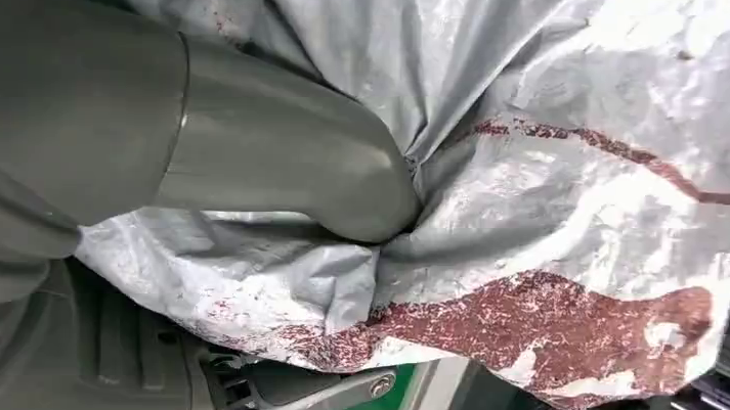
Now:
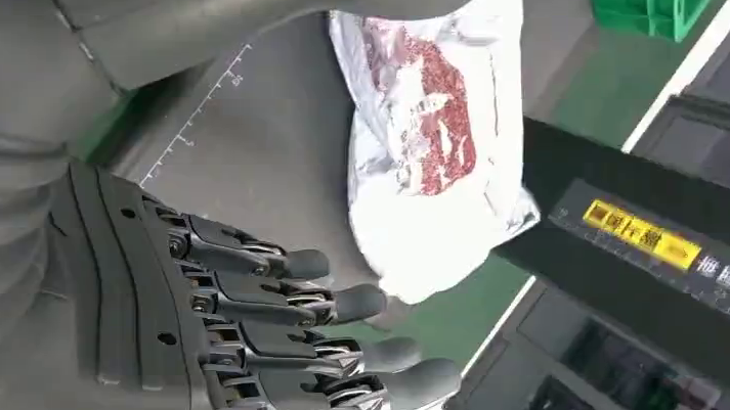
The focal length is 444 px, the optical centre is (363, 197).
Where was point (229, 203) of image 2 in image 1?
out of view
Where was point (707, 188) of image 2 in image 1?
out of view
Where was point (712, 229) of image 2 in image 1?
out of view
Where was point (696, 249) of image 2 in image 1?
out of view
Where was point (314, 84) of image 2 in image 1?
out of view
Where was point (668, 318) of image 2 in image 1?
out of view
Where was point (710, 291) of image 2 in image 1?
out of view
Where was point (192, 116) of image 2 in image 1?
out of view
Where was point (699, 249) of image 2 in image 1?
out of view
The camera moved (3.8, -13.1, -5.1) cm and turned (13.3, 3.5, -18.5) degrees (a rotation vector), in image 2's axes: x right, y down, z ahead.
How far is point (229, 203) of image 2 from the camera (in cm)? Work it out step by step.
Match in image 1: out of view, so can't triangulate
Depth by eye: about 32.3 cm
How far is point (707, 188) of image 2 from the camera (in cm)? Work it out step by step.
Match in image 1: out of view, so can't triangulate
Depth by eye: about 37.9 cm
